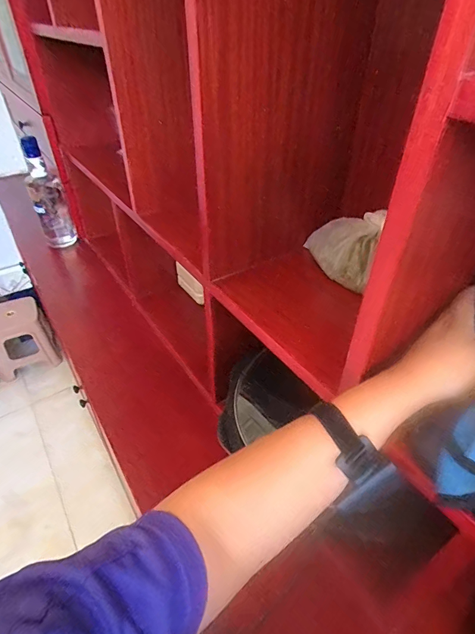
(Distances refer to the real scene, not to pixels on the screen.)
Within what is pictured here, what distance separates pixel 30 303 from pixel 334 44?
1.857 m

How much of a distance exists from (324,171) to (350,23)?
7.44 inches

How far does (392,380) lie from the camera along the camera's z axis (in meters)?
0.338

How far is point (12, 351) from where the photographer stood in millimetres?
1833

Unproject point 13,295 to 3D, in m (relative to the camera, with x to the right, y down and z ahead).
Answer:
(-1.182, -0.115, 1.952)

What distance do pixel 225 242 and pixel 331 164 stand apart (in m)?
0.218

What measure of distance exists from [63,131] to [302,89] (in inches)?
31.82

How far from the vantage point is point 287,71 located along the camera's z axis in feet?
1.559

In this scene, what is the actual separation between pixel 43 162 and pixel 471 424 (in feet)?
4.169

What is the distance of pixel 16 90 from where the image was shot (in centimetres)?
124.5

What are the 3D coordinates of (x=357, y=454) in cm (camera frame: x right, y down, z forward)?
(10.3, 11.8, 31.8)

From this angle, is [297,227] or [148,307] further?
[148,307]

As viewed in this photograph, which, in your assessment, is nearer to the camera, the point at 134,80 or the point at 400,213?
the point at 400,213

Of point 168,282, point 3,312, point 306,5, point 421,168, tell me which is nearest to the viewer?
point 421,168

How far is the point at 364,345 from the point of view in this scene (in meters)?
0.348

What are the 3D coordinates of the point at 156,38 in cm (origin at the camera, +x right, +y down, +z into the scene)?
(-13.4, -46.1, 61.3)

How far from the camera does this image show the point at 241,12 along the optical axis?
15.99 inches

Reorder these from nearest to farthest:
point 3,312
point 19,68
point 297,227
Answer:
point 297,227 → point 19,68 → point 3,312

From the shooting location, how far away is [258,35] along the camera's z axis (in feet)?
1.417

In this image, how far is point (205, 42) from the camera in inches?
15.55

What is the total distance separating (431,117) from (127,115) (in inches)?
22.55

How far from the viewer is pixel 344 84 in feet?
1.745

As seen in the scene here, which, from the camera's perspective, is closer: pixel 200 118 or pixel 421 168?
pixel 421 168
